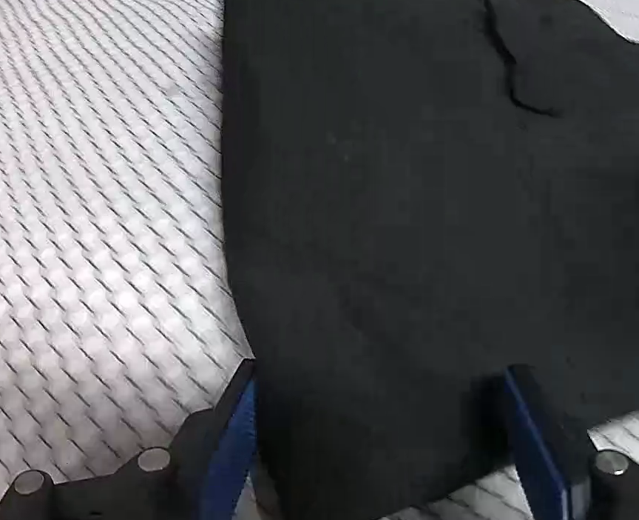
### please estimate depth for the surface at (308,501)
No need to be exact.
approximately 11 centimeters

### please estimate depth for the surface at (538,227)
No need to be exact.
approximately 16 centimeters

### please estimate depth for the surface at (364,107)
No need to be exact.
approximately 18 centimeters

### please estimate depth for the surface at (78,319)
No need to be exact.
approximately 15 centimeters

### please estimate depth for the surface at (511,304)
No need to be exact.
approximately 14 centimeters

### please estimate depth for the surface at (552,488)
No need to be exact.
approximately 7 centimeters

